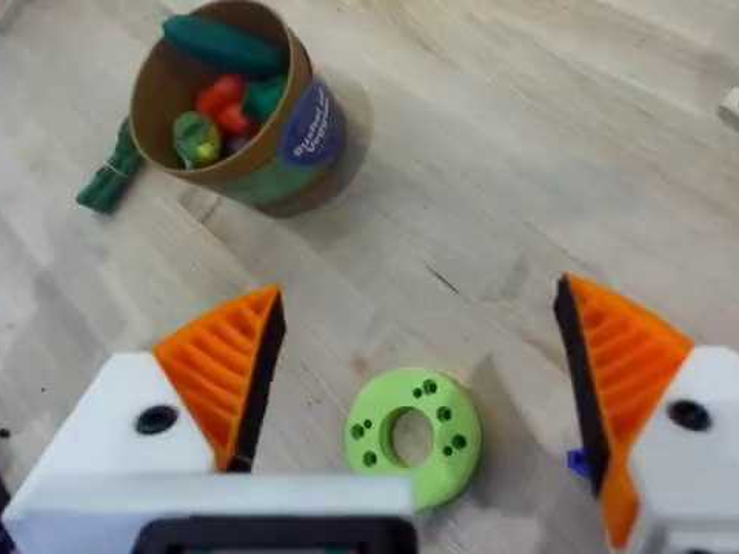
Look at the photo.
Input: How far is the spot at pixel (371, 299) to the spot at pixel (207, 51)?
A: 218 mm B: 474 mm
Output: A
Input: Work out how far the spot at pixel (465, 445) is from the camera's viewpoint.
A: 216 mm B: 581 mm C: 354 mm
Output: C
Input: Give me the range from the camera to the spot at pixel (291, 42).
A: 3843 mm B: 1761 mm C: 370 mm D: 807 mm
Output: C
